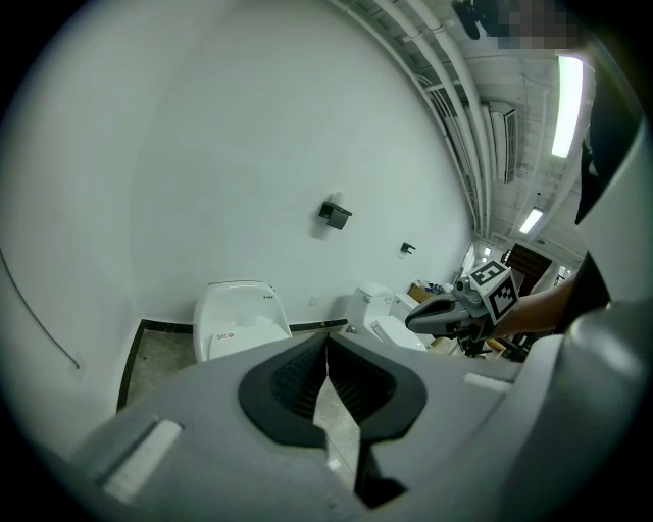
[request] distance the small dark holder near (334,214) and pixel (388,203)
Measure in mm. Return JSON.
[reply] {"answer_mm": 648}
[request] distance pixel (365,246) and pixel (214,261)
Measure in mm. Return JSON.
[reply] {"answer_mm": 1138}
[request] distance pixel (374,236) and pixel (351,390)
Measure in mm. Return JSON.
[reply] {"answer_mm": 1369}
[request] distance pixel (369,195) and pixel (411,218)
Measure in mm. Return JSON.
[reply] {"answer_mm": 732}
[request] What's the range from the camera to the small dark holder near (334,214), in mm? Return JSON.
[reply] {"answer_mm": 925}
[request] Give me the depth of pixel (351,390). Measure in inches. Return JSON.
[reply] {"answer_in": 2.9}
